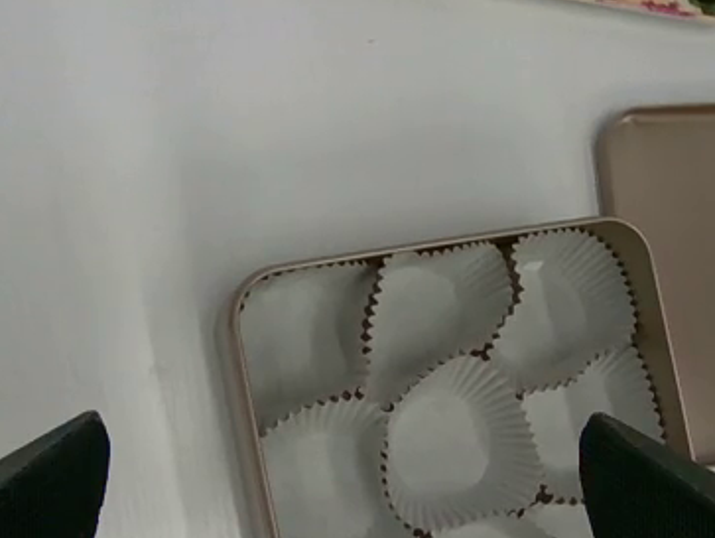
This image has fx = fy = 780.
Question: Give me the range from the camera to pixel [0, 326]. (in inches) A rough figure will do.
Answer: 12

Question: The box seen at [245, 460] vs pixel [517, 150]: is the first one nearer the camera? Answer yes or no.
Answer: Yes.

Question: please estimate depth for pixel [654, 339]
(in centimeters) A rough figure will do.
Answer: 34

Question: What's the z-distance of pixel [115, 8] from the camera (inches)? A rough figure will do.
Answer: 13

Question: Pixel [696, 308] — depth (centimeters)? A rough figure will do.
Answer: 40

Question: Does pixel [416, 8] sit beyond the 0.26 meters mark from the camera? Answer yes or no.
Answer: Yes.

